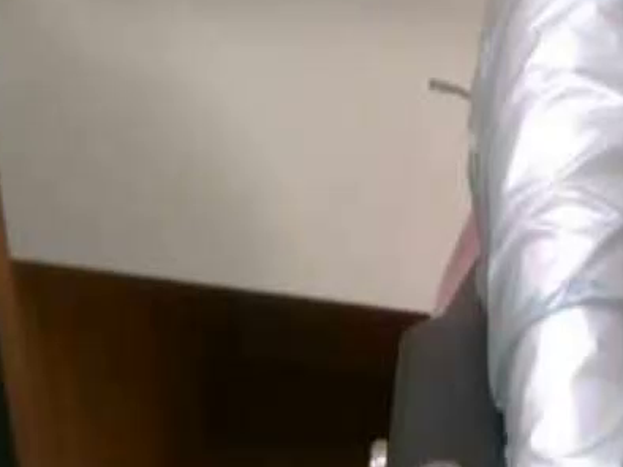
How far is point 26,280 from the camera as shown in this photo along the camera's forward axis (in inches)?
17.18

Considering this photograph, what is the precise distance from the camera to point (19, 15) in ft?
1.21

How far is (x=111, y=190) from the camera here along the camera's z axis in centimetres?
38.6

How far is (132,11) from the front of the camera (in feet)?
1.16

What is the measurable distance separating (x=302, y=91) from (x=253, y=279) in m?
0.08

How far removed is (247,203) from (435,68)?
10.1 centimetres

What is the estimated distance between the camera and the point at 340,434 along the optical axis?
0.69 metres

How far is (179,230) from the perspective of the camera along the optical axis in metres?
0.38

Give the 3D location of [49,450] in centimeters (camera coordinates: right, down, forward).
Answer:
(-14.7, 9.4, 47.5)

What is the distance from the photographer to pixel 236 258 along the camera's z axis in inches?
14.99

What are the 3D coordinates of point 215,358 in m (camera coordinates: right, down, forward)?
(-0.081, 0.083, 0.708)

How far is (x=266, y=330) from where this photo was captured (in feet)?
2.50

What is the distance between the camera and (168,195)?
37.8 centimetres

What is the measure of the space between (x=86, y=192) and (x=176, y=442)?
28.7 centimetres

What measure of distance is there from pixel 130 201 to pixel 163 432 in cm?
26.4

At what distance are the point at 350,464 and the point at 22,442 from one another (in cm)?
27.6

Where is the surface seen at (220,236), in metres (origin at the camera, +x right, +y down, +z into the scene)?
(-0.040, 0.001, 0.379)
